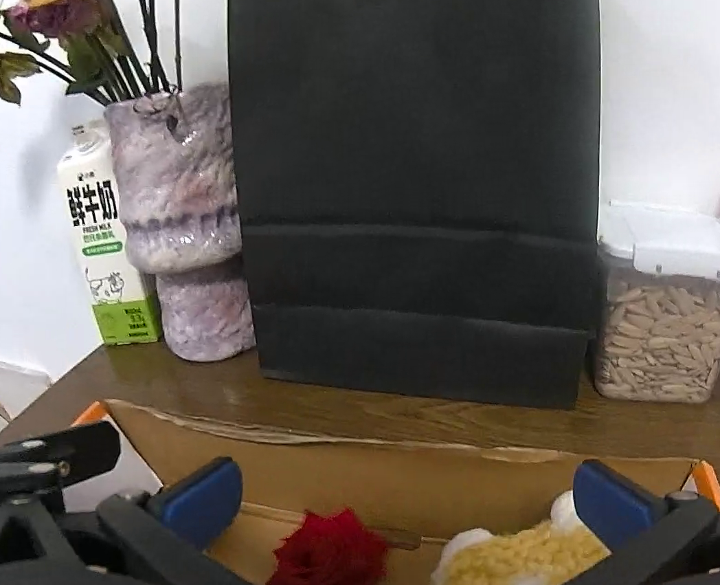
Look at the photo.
Of point (x=468, y=511) and point (x=350, y=224), the one nearer the lens is point (x=468, y=511).
Relative to the camera, point (x=435, y=83) sits at a depth of 0.29 meters.
The camera sees point (x=699, y=129) at a depth of 0.33 meters.
In this image, the depth of point (x=53, y=150) is roughly 0.58 meters.
From the lens, point (x=277, y=209) is about 0.37 meters away.
From the viewpoint of this photo, point (x=317, y=403) is 0.39 meters away.
